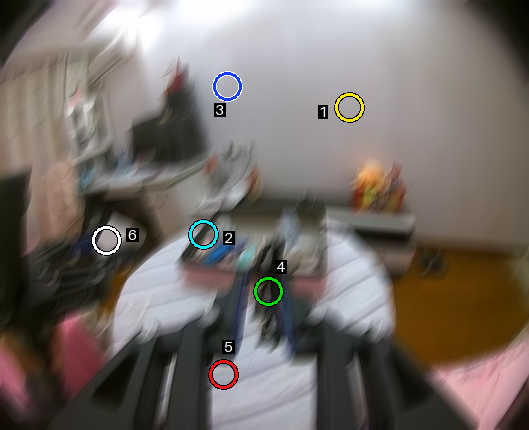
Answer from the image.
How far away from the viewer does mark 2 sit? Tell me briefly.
In this image, the depth of mark 2 is roughly 47.3 cm.

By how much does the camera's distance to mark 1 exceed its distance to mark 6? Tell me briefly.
Mark 1 is farther from the camera than mark 6 by 91.8 cm.

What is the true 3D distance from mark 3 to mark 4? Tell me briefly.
The straight-line distance between mark 3 and mark 4 is 156.5 cm.

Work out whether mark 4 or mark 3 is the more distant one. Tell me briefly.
Comparing how far mark 4 and mark 3 are from the camera, the farther is mark 3.

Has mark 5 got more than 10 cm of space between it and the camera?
Yes.

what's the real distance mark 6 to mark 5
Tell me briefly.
Going straight from mark 6 to mark 5 covers 22.7 cm.

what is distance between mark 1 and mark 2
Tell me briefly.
The distance separating mark 1 and mark 2 is roughly 123.8 cm.

